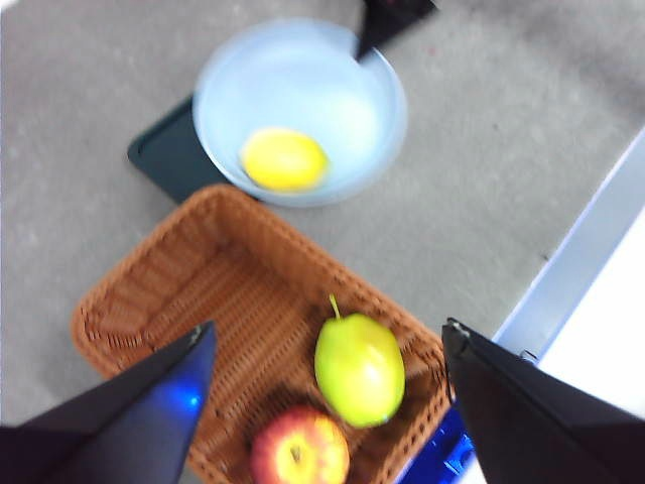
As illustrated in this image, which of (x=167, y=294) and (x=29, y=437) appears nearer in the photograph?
(x=29, y=437)

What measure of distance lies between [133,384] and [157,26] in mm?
649

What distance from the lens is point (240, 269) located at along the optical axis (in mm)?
469

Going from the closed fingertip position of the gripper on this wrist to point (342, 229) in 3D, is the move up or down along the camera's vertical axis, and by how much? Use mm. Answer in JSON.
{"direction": "up", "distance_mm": 41}

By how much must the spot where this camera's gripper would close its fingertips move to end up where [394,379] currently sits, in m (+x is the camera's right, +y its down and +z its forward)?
(0.050, 0.080, 0.224)

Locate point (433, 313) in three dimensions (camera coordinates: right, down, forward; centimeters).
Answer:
(10.1, 6.8, 44.5)

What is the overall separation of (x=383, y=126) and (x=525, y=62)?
0.205 metres

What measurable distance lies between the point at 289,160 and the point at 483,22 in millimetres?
339

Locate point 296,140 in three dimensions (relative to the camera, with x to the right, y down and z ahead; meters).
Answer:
(-0.034, -0.105, 0.468)

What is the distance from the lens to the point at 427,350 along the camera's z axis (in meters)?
0.375

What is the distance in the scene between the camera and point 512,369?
0.099m

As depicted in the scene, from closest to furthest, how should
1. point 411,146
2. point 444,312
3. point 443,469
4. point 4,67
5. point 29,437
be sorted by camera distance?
point 29,437
point 443,469
point 444,312
point 411,146
point 4,67

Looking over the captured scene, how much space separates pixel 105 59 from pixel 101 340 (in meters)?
0.395

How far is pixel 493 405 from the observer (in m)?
0.101

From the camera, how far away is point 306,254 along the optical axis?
0.408 meters

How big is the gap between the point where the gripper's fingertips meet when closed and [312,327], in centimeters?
31.2

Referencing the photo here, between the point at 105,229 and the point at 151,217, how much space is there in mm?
51

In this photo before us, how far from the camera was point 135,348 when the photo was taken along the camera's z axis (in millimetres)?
432

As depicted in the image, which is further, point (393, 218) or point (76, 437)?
point (393, 218)

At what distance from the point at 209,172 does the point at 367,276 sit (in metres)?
0.215

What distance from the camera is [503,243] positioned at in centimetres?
47.0

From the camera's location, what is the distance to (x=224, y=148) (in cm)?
48.6

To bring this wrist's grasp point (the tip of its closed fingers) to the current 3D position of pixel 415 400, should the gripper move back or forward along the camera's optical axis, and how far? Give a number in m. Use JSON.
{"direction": "forward", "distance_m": 0.247}

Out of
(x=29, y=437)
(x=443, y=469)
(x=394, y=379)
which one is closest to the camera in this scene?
(x=29, y=437)

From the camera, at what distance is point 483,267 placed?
18.14 inches

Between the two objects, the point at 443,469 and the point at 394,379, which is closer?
the point at 394,379

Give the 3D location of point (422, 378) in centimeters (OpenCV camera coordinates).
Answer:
(7.7, 11.4, 38.4)
